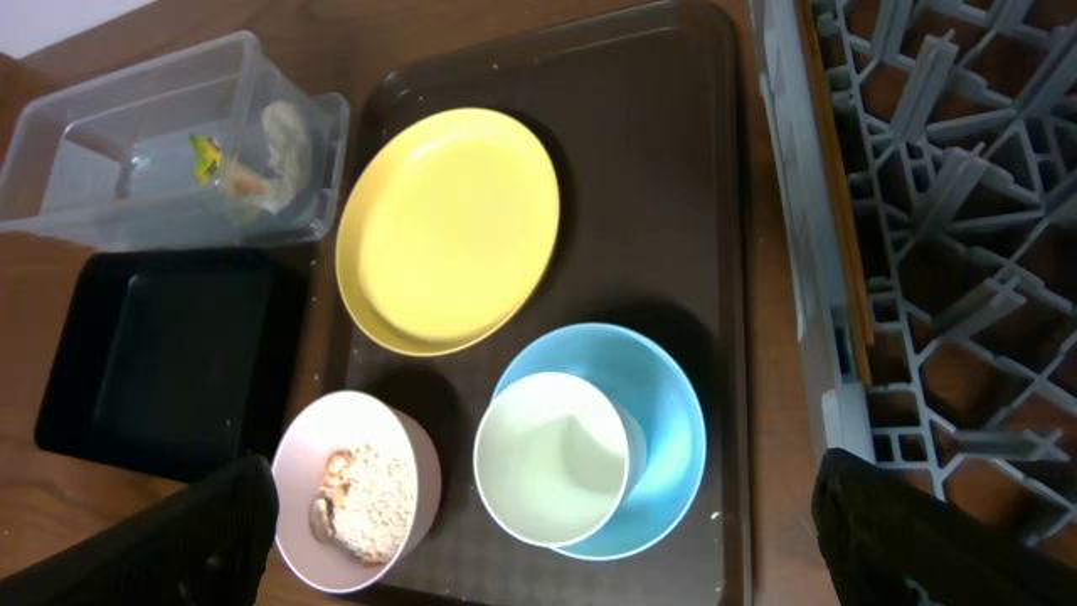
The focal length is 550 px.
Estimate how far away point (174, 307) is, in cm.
51.7
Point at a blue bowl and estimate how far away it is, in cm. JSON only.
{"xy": [599, 352], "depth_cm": 31.7}
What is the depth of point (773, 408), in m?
0.294
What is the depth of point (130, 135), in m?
0.554
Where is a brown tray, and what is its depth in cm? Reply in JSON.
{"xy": [615, 81], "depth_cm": 38.0}
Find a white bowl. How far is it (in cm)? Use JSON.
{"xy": [345, 421], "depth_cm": 37.3}
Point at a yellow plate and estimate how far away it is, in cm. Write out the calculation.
Position in the image: (446, 234)
Edges: (375, 340), (519, 123)
Apparent size = √((519 − 375)² + (340 − 123)²) = 260 px
Real size ≈ 18.5 cm
Distance from the camera = focal length × real size / apparent size = 550 × 18.5 / 260 = 39.1 cm
